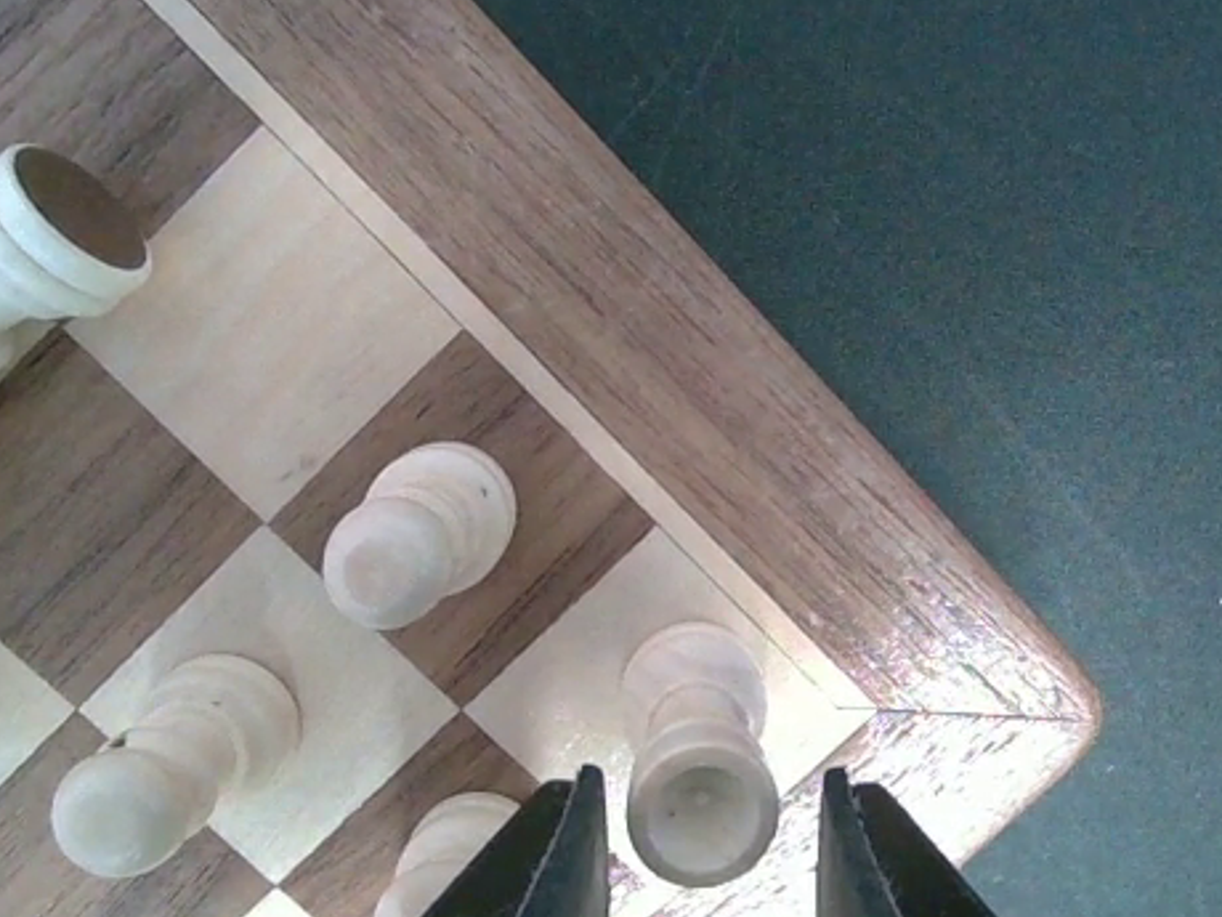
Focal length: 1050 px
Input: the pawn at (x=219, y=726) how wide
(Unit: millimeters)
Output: My estimate is 11 mm.
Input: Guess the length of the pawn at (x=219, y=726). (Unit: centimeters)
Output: About 2.7 cm.
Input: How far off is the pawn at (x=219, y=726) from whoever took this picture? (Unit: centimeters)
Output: It's roughly 10.5 cm from the lens.
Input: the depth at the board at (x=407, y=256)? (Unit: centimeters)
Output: I'd say 10.9 cm.
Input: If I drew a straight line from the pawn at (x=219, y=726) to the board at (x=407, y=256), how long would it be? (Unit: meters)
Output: Somewhere around 0.052 m.
